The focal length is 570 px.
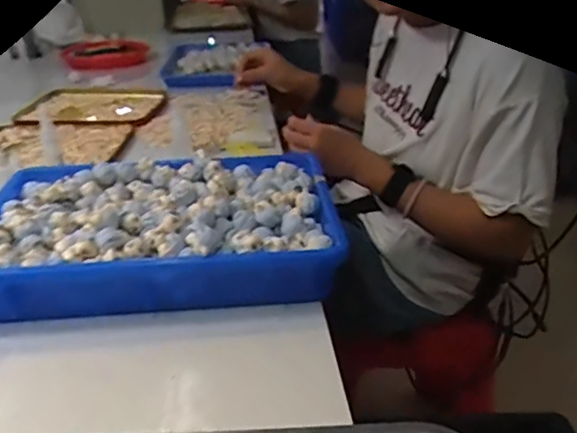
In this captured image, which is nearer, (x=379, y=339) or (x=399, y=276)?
(x=399, y=276)

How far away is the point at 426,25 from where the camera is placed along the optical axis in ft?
2.38

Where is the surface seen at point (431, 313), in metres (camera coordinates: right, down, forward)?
(0.226, 0.154, 0.891)

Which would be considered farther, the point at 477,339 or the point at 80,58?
the point at 80,58

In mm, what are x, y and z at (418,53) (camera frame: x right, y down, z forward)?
(174, -218, 758)

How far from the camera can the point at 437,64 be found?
72.0 centimetres

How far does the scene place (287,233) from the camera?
0.56 metres

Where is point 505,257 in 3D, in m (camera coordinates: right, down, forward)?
(0.316, 0.060, 0.824)

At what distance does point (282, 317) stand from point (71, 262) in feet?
0.65

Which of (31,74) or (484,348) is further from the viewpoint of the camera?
(31,74)

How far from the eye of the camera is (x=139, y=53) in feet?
4.64

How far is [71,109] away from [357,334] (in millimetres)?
683

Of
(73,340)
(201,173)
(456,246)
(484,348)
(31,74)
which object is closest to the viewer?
(73,340)

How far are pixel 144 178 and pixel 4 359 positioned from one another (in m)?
0.25

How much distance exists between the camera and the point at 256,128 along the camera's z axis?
945 mm

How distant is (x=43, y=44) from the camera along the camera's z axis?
1.45 meters

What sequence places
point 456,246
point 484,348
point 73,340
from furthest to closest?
point 484,348 → point 456,246 → point 73,340

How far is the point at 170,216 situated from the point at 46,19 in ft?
3.71

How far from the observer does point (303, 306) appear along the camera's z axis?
52.7cm

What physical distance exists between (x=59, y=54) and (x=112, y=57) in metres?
0.21

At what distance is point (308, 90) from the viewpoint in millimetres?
1032

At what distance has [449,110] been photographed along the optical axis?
0.71 metres

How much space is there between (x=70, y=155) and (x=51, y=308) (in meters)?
0.40
